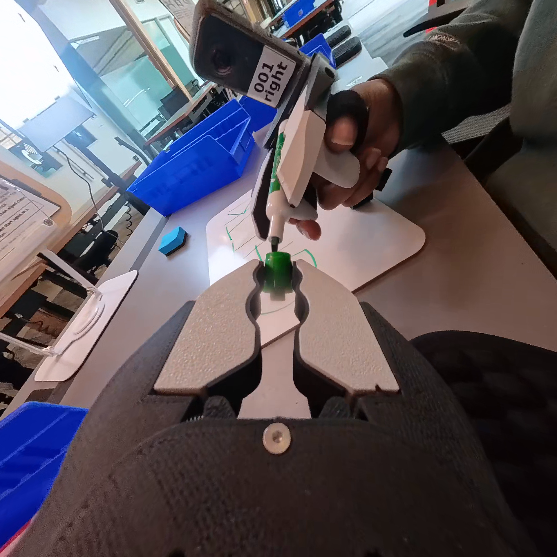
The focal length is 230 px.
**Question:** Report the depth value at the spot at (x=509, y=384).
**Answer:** About 112 mm

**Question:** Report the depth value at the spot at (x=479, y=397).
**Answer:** About 115 mm

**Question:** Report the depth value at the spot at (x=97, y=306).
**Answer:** About 474 mm

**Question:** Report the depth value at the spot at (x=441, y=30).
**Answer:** About 208 mm

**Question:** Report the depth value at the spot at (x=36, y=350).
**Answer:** About 404 mm

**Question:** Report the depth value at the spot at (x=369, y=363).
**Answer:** About 71 mm

